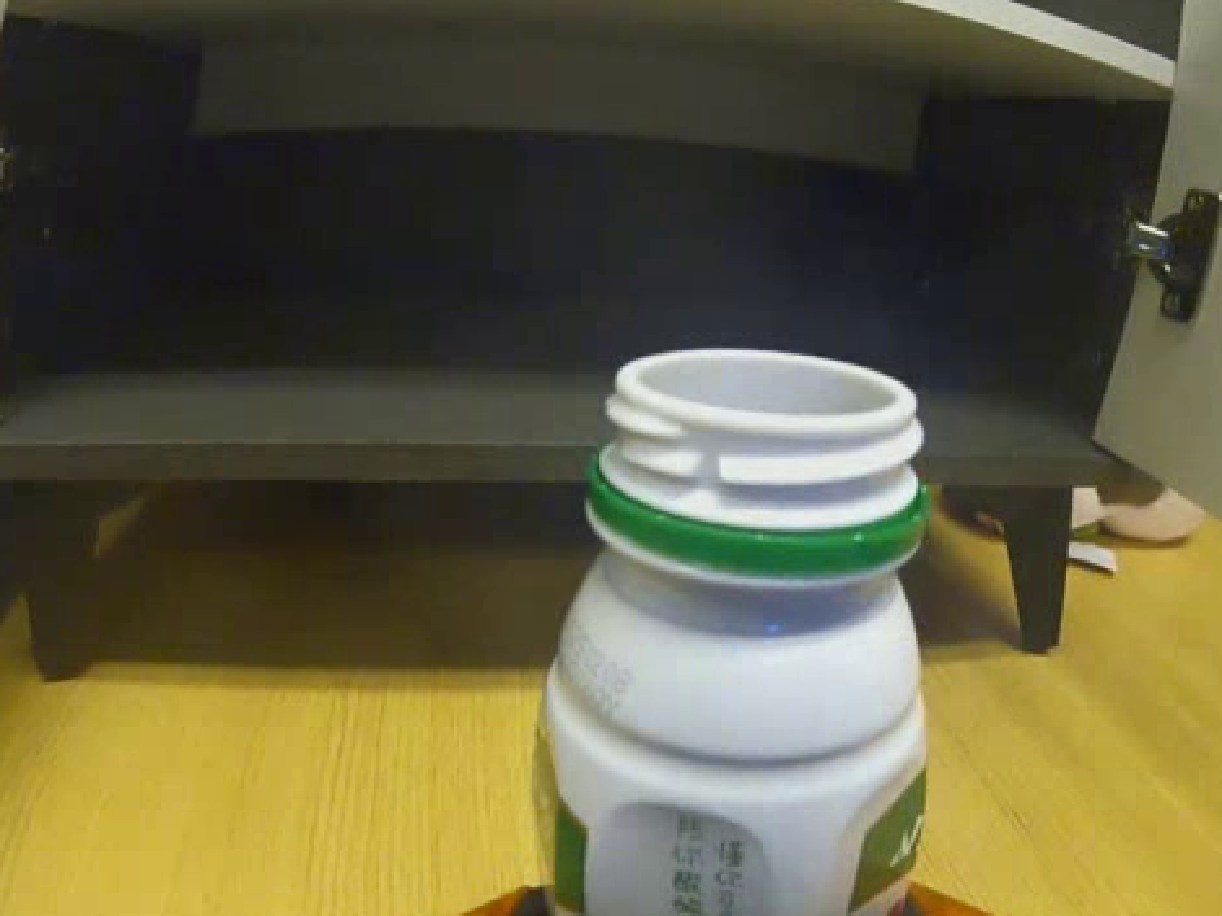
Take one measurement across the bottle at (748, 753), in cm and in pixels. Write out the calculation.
Real size ≈ 4.7 cm
Edge pixels: (541, 752), (925, 755)
Apparent size = sqrt((925 - 541)^2 + (755 - 752)^2) = 384 px
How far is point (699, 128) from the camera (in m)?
0.458
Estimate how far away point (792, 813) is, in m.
0.088
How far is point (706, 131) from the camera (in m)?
0.459
